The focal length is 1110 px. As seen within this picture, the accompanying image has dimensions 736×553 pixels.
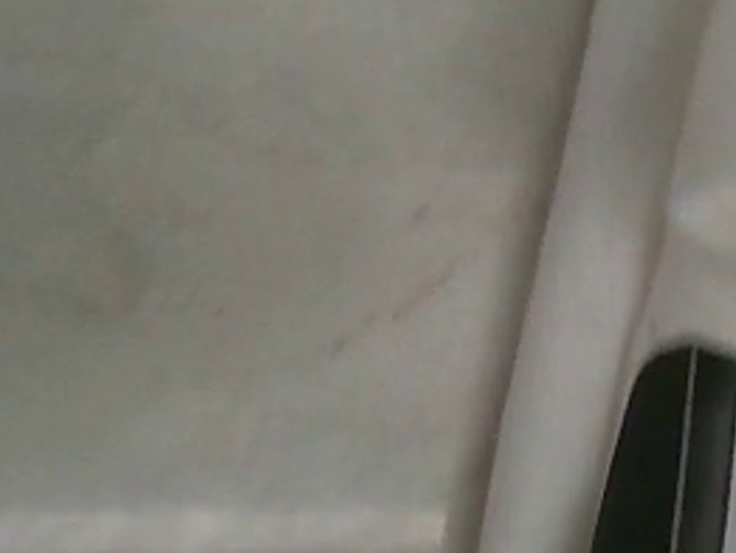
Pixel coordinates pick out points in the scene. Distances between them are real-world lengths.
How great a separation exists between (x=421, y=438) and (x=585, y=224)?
0.034m

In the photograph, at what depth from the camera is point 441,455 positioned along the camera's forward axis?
0.144 m

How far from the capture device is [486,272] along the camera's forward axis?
137 mm

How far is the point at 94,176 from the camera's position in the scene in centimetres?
12.2

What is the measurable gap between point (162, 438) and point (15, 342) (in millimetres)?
20

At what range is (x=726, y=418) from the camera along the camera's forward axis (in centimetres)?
13.4

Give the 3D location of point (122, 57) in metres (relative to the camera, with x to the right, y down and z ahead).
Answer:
(-0.025, -0.022, 0.119)

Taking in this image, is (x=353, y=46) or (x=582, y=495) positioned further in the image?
(x=582, y=495)

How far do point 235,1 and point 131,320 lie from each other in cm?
3.7

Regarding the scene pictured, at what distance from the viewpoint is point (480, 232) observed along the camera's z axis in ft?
0.445

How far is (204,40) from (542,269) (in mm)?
49

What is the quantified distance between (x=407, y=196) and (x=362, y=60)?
17 millimetres

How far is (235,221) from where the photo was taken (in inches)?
5.03

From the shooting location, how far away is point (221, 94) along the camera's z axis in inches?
4.84

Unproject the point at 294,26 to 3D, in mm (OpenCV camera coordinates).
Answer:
(-8, -27, 122)

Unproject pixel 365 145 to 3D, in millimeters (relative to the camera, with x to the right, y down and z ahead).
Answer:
(0, -15, 129)

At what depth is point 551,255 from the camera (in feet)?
0.456

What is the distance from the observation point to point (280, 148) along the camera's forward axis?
0.126 m
